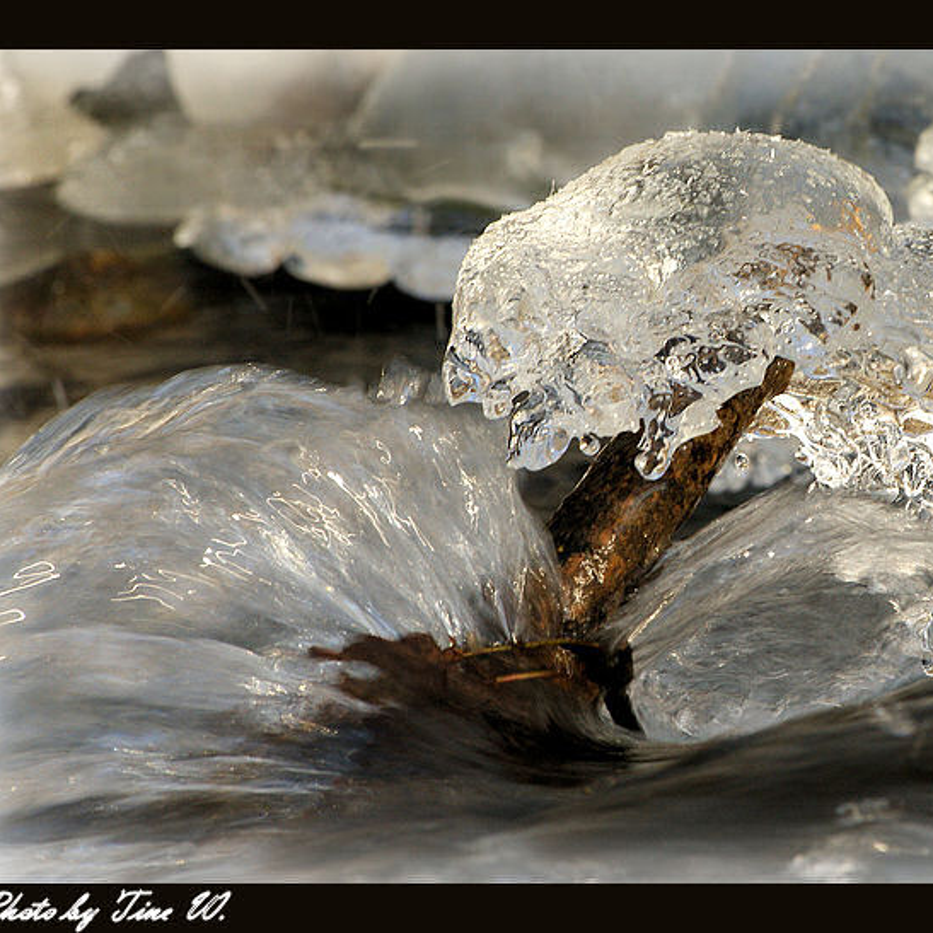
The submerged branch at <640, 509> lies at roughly 56.7 cm from the camera.
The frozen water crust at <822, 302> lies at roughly 52.7 cm from the camera.
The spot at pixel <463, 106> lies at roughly 71.7 cm from the camera.
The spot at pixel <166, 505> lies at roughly 48.9 cm from the camera.
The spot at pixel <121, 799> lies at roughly 44.1 cm from the camera.
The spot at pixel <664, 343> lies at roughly 52.4 cm from the camera.
